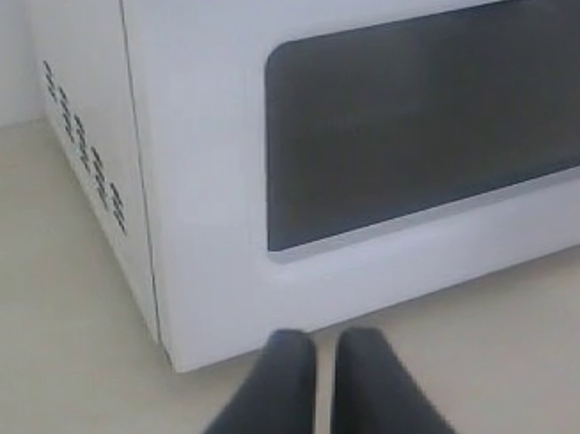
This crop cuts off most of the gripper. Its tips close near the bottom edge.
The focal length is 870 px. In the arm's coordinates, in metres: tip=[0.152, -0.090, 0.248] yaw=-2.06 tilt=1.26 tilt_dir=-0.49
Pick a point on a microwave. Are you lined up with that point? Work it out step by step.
Microwave: pixel (219, 71)
Spot straight below the gripper: below the picture
Error right in the picture ≈ -0.048 m
Error up in the picture ≈ 0.234 m
Picture right, in the arm's axes = (cos(yaw), sin(yaw)) = (cos(-2.06), sin(-2.06)) = (-0.470, -0.883)
Picture up, in the arm's axes = (-sin(yaw), cos(yaw)) = (0.883, -0.470)
Move = error right · picture right + error up · picture up = -0.048 · (-0.470, -0.883) + 0.234 · (0.883, -0.470) = (0.229, -0.068) m
New position = tip + move = (0.152, -0.090) + (0.229, -0.068) = (0.381, -0.158) m
Length of the move = √(0.229² + (-0.068)²) = 0.239 m
Lined up (within 0.02 m)? 0.239 ≥ 0.02, so no
